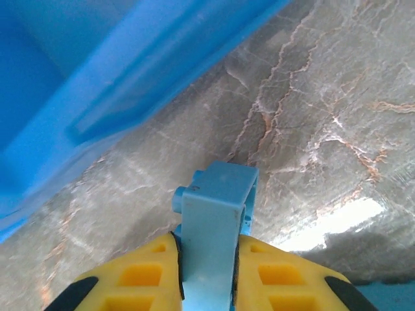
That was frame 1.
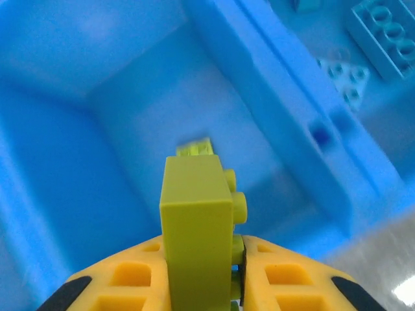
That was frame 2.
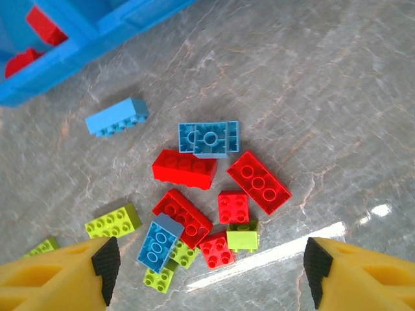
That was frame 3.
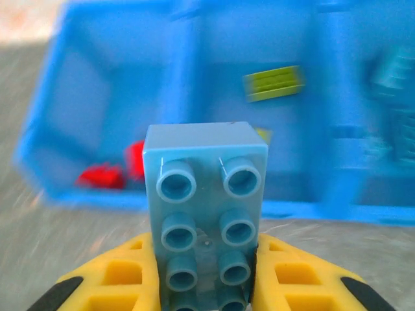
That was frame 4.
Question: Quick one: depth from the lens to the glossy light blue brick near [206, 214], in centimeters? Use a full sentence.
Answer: The depth of the glossy light blue brick near [206, 214] is 7.6 centimetres.

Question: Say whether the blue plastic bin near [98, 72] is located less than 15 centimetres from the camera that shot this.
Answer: No

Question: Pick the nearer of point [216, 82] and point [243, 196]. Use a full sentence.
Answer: Weighing point [216, 82] against point [243, 196] for camera distance, the nearer is point [243, 196].

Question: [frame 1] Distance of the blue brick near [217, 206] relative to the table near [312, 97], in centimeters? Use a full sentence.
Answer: The table near [312, 97] and the blue brick near [217, 206] are 6.1 centimetres apart.

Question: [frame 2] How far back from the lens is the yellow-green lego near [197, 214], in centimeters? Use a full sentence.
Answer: From where the picture was taken, the yellow-green lego near [197, 214] is about 6.4 centimetres away.

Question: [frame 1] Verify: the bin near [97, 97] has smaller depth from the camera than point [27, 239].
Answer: Yes

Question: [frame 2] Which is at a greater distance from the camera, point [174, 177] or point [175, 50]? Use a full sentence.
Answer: As for point [174, 177] and point [175, 50], the farther away is point [175, 50].

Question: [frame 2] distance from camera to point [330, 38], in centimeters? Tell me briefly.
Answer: Point [330, 38] sits 21.7 centimetres from the camera.

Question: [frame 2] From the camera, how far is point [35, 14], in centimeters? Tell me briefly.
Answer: The depth of point [35, 14] is 16.1 centimetres.

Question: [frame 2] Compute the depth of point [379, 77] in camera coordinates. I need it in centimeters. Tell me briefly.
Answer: The camera is separated from point [379, 77] by 20.8 centimetres.

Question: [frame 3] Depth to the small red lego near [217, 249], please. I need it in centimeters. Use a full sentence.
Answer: The camera is separated from the small red lego near [217, 249] by 27.5 centimetres.

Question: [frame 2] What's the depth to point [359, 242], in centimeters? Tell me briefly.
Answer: Point [359, 242] has a depth from the camera of 20.5 centimetres.

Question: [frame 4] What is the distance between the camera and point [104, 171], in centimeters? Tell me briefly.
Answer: Point [104, 171] lies at roughly 30.9 centimetres from the camera.

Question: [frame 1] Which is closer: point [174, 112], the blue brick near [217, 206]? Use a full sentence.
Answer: When point [174, 112] and the blue brick near [217, 206] are compared by distance to the camera, the closer is the blue brick near [217, 206].

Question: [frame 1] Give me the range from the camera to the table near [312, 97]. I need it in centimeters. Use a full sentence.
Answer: The table near [312, 97] lies at roughly 10.3 centimetres from the camera.

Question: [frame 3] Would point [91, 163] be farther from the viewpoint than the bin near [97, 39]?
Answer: Yes

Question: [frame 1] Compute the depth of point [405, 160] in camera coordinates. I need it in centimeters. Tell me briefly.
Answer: The depth at point [405, 160] is 10.2 centimetres.

